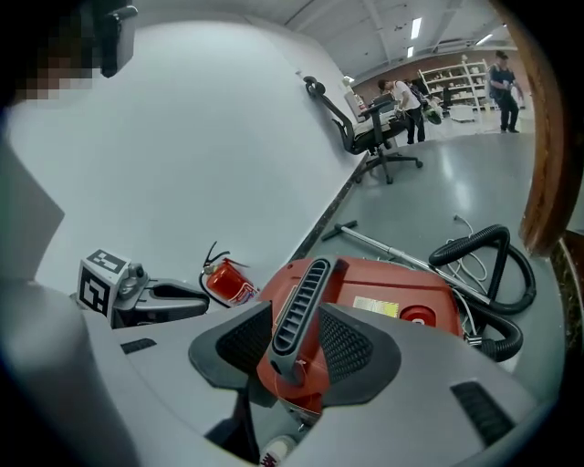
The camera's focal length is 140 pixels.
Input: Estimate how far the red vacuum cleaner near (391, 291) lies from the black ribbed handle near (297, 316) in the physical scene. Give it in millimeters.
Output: 101
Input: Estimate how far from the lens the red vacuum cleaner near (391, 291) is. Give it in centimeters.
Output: 12.2
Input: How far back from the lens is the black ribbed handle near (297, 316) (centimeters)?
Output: 12.0
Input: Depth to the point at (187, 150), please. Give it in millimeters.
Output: 459
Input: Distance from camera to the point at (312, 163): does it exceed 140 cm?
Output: no
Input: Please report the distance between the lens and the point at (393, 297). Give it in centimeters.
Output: 11.6
